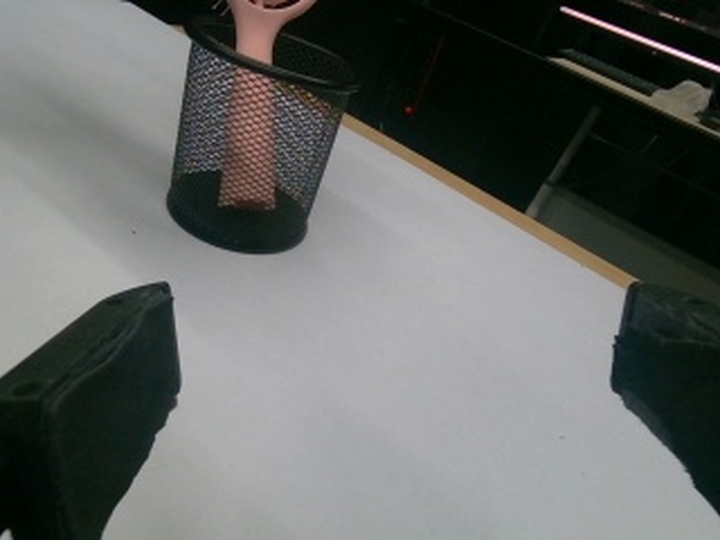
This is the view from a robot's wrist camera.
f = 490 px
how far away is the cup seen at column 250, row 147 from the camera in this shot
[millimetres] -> 234 mm
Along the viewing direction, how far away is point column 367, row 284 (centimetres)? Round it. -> 28 cm
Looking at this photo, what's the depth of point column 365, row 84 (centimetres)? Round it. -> 155 cm
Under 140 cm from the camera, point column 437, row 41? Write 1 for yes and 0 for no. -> 0
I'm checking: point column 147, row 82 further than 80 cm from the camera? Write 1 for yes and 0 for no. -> 0
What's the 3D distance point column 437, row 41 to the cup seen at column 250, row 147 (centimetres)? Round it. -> 174 cm
